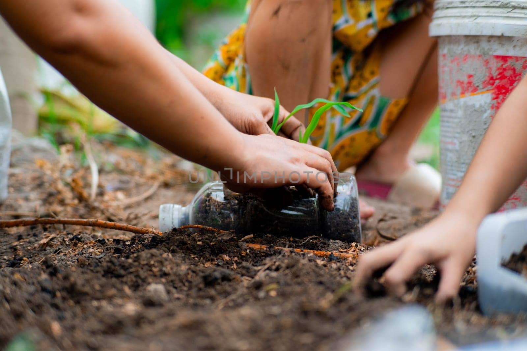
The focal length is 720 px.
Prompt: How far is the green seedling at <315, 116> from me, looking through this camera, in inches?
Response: 29.8

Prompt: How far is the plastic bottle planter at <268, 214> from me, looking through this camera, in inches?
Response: 29.6

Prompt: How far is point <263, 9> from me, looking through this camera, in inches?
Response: 35.1

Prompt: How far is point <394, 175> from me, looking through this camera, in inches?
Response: 44.4

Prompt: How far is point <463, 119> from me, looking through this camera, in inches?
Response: 33.8

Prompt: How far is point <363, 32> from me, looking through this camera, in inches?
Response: 38.5

